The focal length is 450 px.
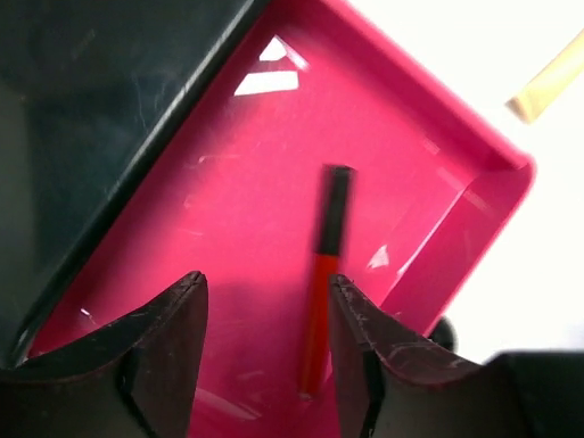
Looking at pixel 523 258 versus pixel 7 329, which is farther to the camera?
pixel 523 258

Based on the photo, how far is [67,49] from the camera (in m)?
0.137

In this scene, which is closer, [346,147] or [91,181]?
[91,181]

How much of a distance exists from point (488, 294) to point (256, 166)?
216 mm

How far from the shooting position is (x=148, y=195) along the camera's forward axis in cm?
18.3

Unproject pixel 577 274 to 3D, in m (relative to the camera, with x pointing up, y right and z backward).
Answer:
(-0.040, 0.205, -0.322)

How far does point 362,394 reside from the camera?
0.081m

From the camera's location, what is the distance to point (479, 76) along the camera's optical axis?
0.325 meters

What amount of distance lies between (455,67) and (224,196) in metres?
0.221

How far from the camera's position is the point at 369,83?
192 mm

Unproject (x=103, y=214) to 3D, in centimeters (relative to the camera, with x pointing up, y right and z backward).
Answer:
(0.1, -5.8, -13.6)

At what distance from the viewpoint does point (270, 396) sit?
202 millimetres

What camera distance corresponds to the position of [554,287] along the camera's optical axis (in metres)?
0.321

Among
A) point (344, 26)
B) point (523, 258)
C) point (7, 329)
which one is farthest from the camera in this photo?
point (523, 258)

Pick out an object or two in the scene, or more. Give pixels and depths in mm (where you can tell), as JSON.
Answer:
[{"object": "pink drawer", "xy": [416, 126], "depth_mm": 200}, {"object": "red pencil", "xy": [321, 286]}]

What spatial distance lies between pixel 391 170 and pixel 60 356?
6.36 inches

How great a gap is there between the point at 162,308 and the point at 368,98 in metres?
0.133

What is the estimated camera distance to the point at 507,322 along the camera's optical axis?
1.050ft
